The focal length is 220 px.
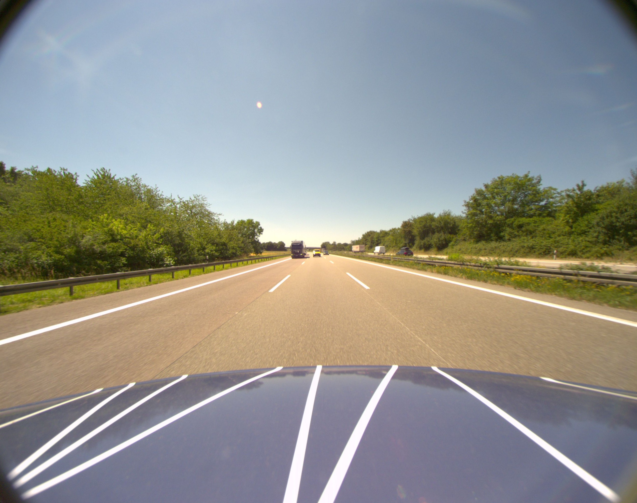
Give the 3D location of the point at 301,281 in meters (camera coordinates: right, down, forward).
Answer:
(-0.97, 1.50, 12.20)

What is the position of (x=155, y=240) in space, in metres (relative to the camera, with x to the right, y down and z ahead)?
(-13.99, -1.17, 19.10)

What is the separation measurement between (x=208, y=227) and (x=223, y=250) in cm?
662

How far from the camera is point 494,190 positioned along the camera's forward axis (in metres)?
41.6

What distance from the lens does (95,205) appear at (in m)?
21.7

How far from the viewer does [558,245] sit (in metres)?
28.0

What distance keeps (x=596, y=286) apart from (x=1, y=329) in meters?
15.4

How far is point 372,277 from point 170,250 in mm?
18861

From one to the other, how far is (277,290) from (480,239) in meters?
50.2

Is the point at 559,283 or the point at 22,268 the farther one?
the point at 22,268

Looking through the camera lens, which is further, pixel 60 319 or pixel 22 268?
pixel 22 268

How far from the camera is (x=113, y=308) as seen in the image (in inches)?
284

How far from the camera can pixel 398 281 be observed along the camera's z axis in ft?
36.4

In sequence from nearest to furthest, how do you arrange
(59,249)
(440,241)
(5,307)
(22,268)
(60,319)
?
(60,319) < (5,307) < (22,268) < (59,249) < (440,241)

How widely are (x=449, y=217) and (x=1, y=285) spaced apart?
66320 mm

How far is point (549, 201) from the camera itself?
39.5 metres

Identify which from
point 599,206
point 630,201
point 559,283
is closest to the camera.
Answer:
point 559,283

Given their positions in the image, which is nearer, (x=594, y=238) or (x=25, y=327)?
(x=25, y=327)

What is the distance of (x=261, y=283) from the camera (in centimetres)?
1190

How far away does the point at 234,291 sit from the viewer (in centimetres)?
961

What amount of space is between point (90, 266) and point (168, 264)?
5664mm

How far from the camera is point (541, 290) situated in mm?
7491

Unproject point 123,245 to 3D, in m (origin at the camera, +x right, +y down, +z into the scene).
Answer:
(-14.43, -0.62, 16.49)
